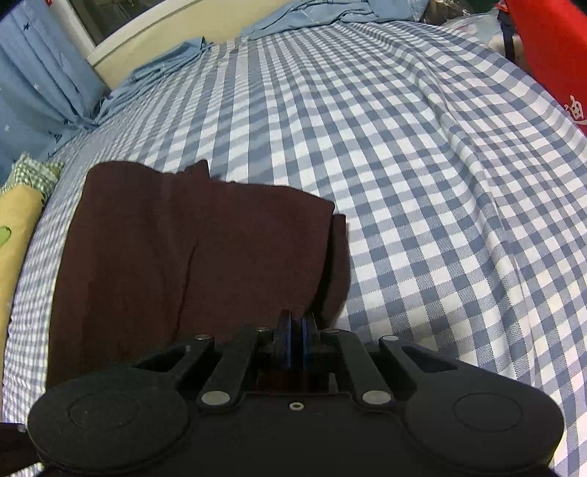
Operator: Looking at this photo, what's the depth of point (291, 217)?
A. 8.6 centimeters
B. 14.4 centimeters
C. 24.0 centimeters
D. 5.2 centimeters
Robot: C
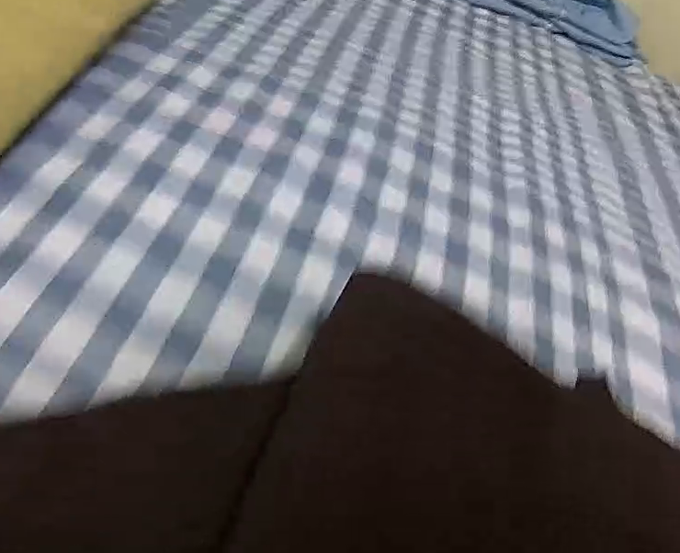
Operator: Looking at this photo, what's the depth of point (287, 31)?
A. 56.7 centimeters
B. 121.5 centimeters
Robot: A
